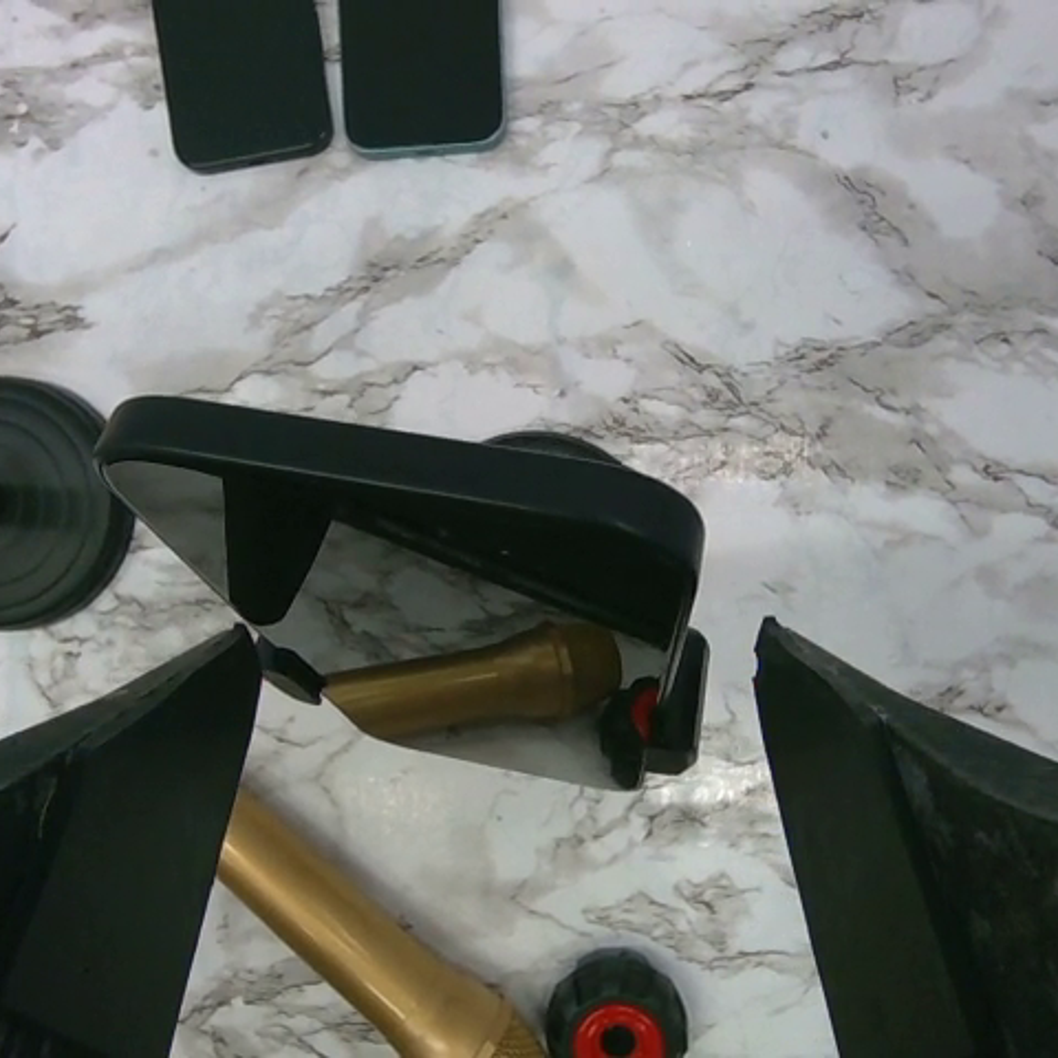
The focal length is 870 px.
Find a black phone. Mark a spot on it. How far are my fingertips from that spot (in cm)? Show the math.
Where the fingertips would meet: pixel (503, 648), depth: about 14.9 cm
Black phone: pixel (241, 60), depth: about 37.4 cm
Ahead = object depth - fingertip depth = 37.4 - 14.9 = 22.5 cm
Right of the fingertips: about -12.4 cm
Down from the fingertips: about -22.6 cm
Total distance = sqrt(ahead^2 + right^2 + down^2) = sqrt(22.5^2 + (-12.4)^2 + (-22.6)^2) = 34.2 cm
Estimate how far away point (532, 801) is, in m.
0.377
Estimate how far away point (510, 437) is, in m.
0.376
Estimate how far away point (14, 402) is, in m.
0.372
